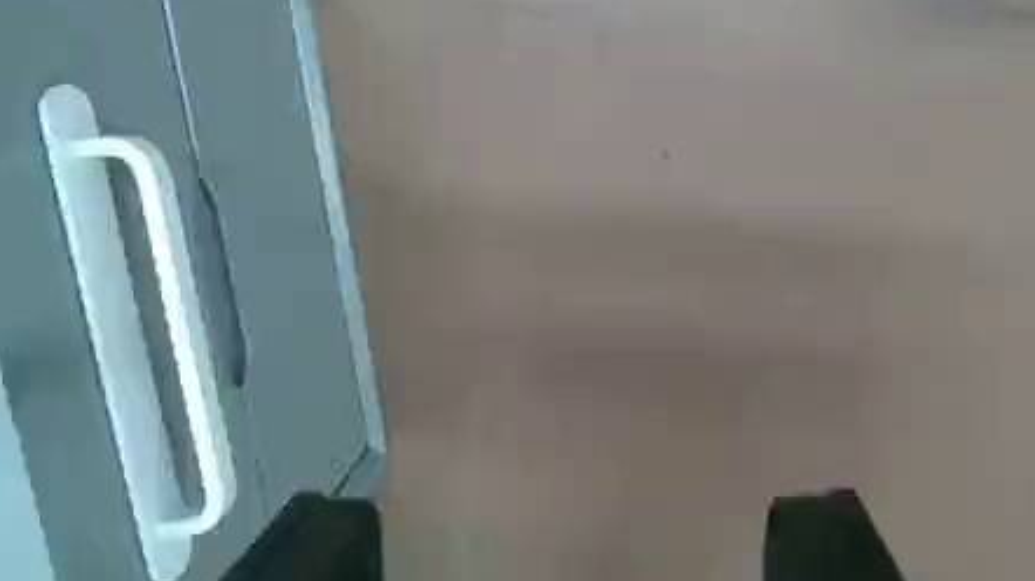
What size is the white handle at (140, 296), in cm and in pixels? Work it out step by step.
Real size ≈ 16.6 cm
Endpoints: (102, 133), (197, 535)
Apparent size = sqrt((197 - 102)^2 + (535 - 133)^2) = 413 px
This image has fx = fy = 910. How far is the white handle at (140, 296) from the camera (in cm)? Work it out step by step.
Depth = focal length * real size / apparent size = 910 * 16.6 / 413 = 36.6 cm
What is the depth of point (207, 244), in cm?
44.5
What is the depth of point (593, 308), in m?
0.622
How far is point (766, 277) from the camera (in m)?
0.615
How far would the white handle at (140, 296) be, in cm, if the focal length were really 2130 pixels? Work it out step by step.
Depth = focal length * real size / apparent size = 2130 * 16.6 / 413 = 85.6 cm
